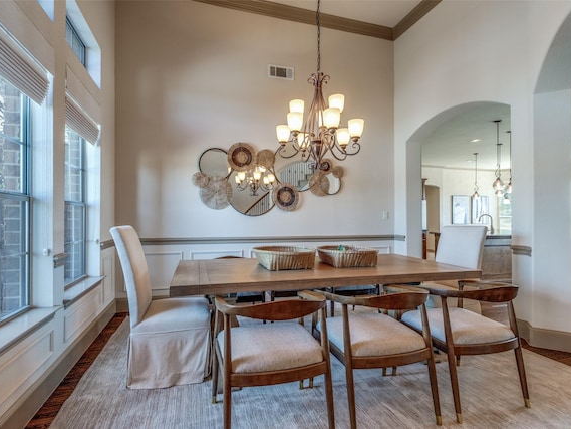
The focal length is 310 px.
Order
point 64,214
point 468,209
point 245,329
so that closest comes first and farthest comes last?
point 245,329 → point 64,214 → point 468,209

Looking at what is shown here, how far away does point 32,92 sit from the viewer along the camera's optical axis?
174 centimetres

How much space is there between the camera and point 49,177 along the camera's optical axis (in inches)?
76.6

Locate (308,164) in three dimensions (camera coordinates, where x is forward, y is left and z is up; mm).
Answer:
(4201, -310, 682)

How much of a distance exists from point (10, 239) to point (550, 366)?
379cm

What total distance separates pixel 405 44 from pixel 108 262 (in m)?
4.74

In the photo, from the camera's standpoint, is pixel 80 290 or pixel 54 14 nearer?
pixel 54 14

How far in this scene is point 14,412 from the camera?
1.51 metres

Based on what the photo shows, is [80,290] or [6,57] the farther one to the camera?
[80,290]

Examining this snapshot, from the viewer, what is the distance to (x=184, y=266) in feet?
7.52

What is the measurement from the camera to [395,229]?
4503mm

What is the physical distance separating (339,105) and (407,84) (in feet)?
7.96

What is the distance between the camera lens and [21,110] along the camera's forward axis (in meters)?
1.87

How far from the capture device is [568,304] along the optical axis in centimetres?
269

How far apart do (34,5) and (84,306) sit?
2.15m

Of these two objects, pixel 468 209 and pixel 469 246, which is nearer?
pixel 469 246

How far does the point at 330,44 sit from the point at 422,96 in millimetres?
1447

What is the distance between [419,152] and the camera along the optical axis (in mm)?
4396

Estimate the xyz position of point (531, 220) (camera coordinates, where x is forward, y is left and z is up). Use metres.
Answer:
(2.79, -2.16, -0.05)

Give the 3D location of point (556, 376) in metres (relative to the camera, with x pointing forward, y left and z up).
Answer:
(2.24, -1.91, -1.14)

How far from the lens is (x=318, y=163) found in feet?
8.44

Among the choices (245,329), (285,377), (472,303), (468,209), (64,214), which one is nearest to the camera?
(285,377)

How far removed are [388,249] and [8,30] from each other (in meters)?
4.38
